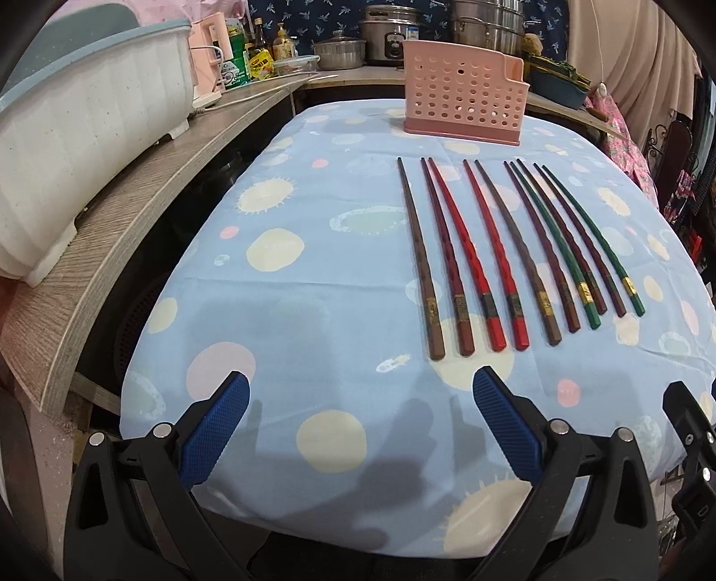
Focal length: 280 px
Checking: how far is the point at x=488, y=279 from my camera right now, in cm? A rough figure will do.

Approx. 18 cm.

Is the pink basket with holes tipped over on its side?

No, it is upright.

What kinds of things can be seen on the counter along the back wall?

Metal pots, a cooker and bottles

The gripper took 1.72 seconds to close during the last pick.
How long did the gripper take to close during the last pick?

The gripper took 1.72 seconds to close.

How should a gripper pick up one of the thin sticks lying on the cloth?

Grip it gently across its middle and lift it straight up without disturbing the ones beside it.

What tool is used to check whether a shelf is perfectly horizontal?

A spirit level

